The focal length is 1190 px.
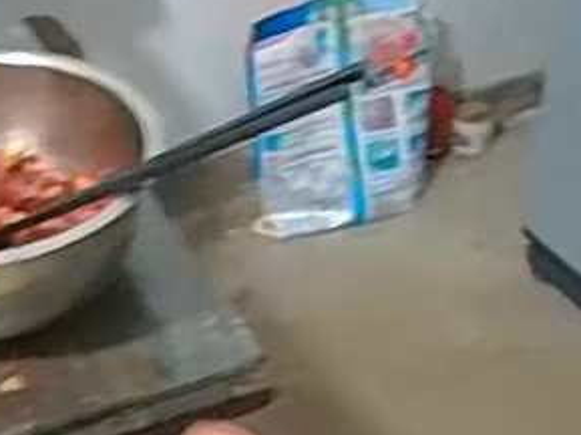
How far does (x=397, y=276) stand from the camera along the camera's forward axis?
2.125m

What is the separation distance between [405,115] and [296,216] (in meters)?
0.244

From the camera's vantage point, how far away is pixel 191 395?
0.573m

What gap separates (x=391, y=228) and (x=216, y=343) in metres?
1.542

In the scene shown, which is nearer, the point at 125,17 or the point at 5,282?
the point at 5,282

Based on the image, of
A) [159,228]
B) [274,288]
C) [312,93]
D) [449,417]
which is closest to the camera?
[312,93]

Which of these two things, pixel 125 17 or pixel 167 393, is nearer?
pixel 167 393

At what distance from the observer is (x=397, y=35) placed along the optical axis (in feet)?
6.183

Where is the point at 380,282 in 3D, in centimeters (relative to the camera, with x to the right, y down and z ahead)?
(16.4, 11.9, 215.0)

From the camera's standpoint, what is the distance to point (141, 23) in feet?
6.254

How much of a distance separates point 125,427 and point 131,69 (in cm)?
140.6

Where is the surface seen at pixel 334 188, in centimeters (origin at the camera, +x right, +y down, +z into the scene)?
(7.3, -4.8, 198.4)

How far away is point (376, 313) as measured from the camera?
7.081 feet

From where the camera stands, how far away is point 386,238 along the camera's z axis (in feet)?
7.012

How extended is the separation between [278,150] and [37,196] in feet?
4.290

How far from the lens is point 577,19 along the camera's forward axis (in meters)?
2.181

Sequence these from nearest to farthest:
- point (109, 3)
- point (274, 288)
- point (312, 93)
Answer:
point (312, 93) < point (109, 3) < point (274, 288)

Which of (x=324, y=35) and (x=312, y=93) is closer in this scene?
(x=312, y=93)

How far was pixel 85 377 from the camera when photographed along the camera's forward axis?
576 mm

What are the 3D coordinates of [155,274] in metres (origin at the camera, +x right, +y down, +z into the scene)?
(-0.076, 0.032, 0.667)

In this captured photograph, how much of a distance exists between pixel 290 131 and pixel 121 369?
4.489 ft

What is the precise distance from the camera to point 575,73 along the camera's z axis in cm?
220.2

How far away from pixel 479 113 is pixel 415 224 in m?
0.300
